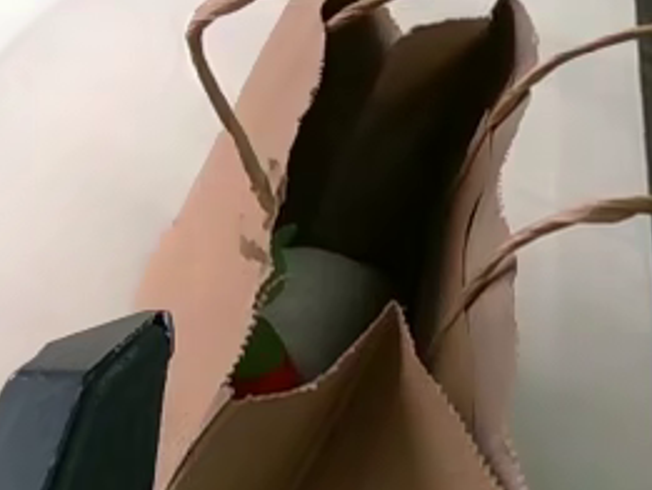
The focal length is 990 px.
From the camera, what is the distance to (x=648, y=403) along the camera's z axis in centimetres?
38.3

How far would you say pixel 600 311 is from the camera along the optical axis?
0.418 metres

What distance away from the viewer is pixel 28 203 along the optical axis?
1.253 ft

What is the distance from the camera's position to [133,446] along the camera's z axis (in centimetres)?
8.5

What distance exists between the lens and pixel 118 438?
80 millimetres

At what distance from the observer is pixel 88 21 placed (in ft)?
1.598
